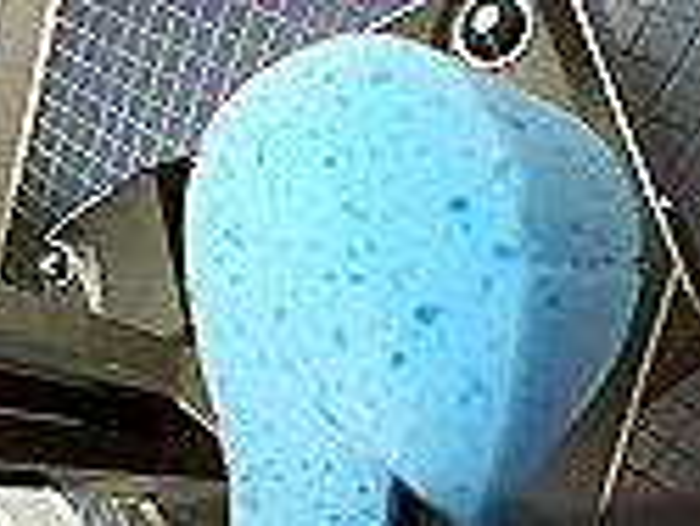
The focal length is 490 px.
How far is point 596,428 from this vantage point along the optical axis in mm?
316

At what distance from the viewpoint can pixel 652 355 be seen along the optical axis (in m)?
0.30

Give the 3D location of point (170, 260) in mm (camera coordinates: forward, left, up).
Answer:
(506, 185, 3)

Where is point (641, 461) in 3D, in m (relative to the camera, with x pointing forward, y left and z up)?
(0.590, -0.355, -0.242)

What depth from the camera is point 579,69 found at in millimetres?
319

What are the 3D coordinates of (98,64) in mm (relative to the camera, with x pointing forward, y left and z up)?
(949, 489, 386)

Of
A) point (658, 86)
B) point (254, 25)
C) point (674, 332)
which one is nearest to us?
point (674, 332)

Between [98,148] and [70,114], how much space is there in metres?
0.11

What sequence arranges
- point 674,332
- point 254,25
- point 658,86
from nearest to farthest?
point 674,332 < point 658,86 < point 254,25

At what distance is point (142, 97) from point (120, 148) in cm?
11.1

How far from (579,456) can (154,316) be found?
413mm

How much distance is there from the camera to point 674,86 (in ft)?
1.75

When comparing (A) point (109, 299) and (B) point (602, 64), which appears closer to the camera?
(B) point (602, 64)

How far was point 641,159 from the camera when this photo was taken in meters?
0.30

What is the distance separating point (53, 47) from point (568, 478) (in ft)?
3.89

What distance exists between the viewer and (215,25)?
81.0 cm

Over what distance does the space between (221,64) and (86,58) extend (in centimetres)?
34.6

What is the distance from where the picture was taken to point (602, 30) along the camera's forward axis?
33.1cm

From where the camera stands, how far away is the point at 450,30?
359 millimetres

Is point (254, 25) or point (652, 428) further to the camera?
point (254, 25)

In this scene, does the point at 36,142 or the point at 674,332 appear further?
the point at 36,142

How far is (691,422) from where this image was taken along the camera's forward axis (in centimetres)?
56.0

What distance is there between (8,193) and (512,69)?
117.0 cm
